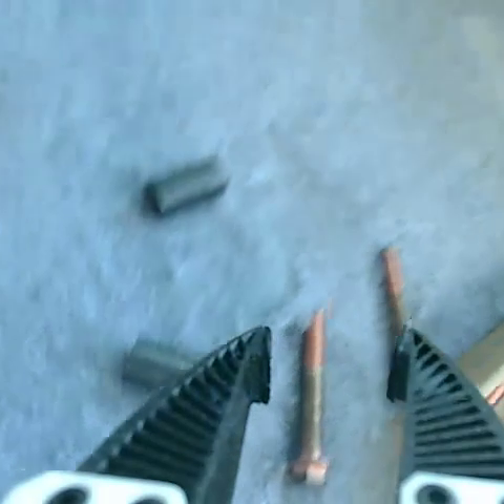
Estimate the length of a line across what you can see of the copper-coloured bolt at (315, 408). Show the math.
Actual span ≈ 6.8 cm
Opposite edges: (307, 483), (324, 329)
Span in the image = √((324 - 307)² + (483 - 329)²) = 155 px
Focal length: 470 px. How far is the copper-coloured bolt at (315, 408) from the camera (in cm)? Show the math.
Depth = focal length · actual span / span in the image = 470 · 6.8 / 155 = 20.6 cm
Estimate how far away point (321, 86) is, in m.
0.287
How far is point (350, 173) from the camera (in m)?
0.274
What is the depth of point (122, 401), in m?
0.186
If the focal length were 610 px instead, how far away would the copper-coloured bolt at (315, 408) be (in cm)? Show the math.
Depth = focal length · actual span / span in the image = 610 · 6.8 / 155 = 26.8 cm
